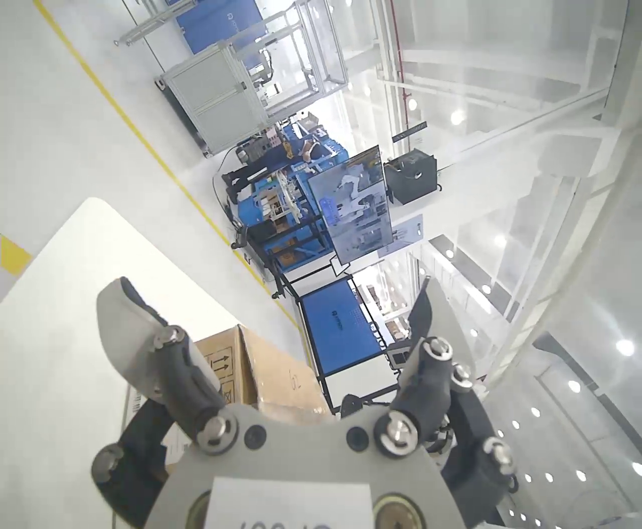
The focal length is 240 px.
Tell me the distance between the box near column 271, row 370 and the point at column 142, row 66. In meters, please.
3.32

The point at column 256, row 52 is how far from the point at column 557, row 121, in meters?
4.19

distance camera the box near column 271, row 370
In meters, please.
0.32

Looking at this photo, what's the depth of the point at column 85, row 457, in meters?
0.22

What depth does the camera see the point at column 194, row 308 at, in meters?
0.50

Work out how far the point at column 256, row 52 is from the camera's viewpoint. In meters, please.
2.55

